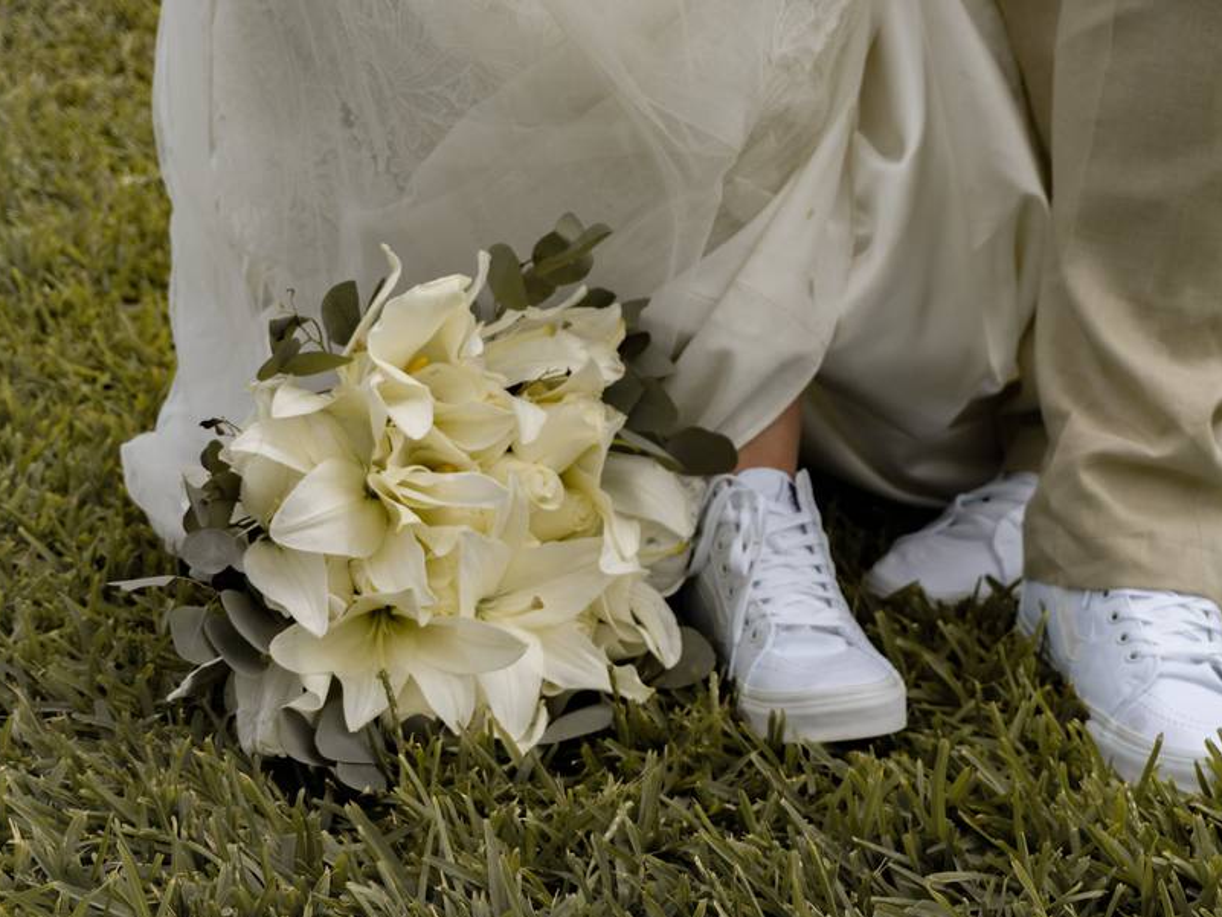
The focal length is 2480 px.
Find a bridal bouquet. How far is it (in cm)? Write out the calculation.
Location: (444, 518)
Edge pixels: (174, 696), (646, 357)
Size in pixels = sqrt((646 - 174)^2 + (696 - 357)^2) = 581 px
True size: about 35.8 cm
Distance = focal length * true size / size in pixels = 2480 * 35.8 / 581 = 152.8 cm
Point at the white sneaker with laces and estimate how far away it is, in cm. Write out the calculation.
Location: (787, 615)
Edge pixels: (720, 478), (845, 737)
Size in pixels = sqrt((845 - 720)^2 + (737 - 478)^2) = 288 px
True size: about 19.1 cm
Distance = focal length * true size / size in pixels = 2480 * 19.1 / 288 = 164.5 cm
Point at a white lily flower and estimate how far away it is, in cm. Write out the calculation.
Location: (392, 652)
Edge pixels: (273, 658), (524, 646)
Size in pixels = sqrt((524 - 273)^2 + (658 - 646)^2) = 251 px
True size: about 15.3 cm
Distance = focal length * true size / size in pixels = 2480 * 15.3 / 251 = 151.2 cm
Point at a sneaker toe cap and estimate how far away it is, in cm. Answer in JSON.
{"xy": [1202, 723], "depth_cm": 153.6}
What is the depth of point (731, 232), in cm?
168.8
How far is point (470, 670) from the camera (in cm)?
151.3
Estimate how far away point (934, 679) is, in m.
1.667
